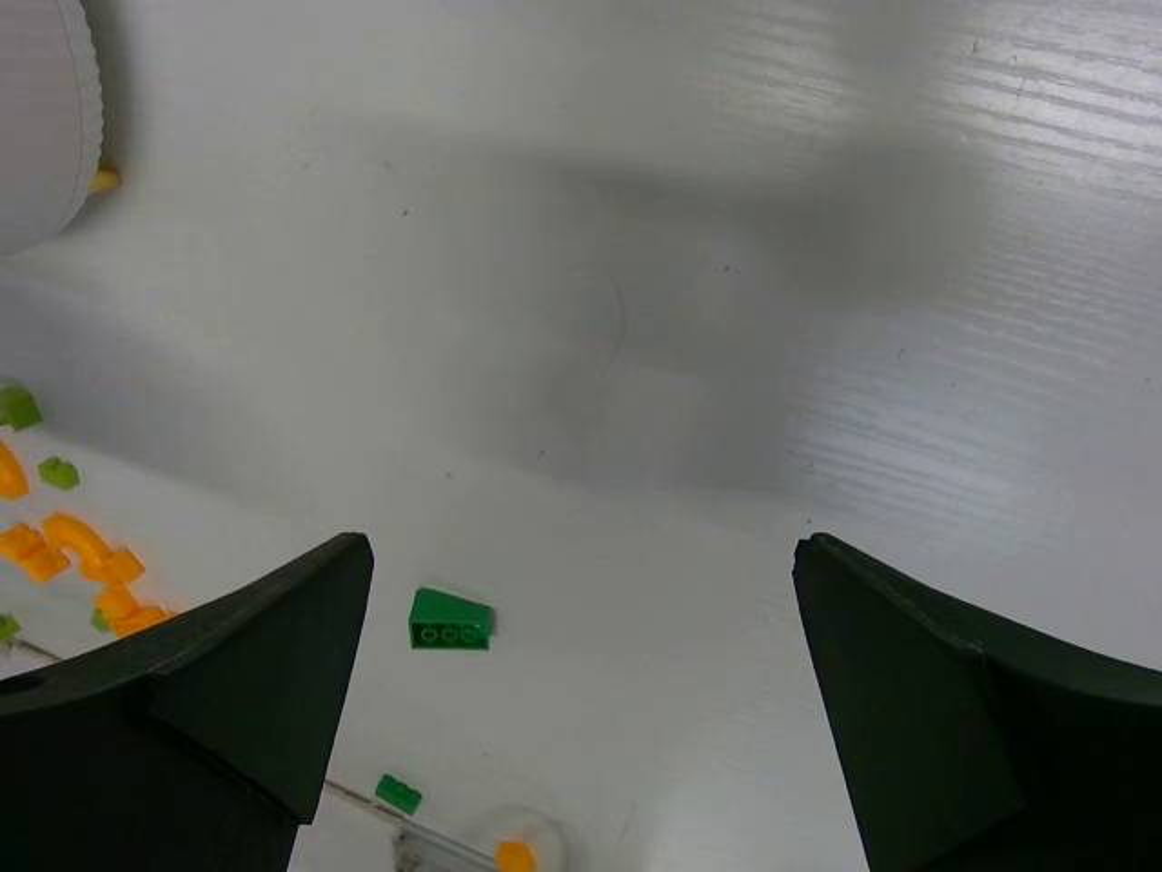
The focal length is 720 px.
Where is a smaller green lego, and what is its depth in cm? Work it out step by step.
Location: (59, 473)
Opposite edges: (39, 464), (78, 483)
Apparent size = sqrt((78 - 39)^2 + (483 - 464)^2) = 43 px
Real size ≈ 2.2 cm
Distance = focal length * real size / apparent size = 720 * 2.2 / 43 = 36.8 cm
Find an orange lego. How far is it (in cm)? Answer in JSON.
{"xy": [13, 482], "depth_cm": 36.1}
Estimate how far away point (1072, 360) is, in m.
0.18
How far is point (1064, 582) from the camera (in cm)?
20.7
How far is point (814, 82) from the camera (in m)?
0.17
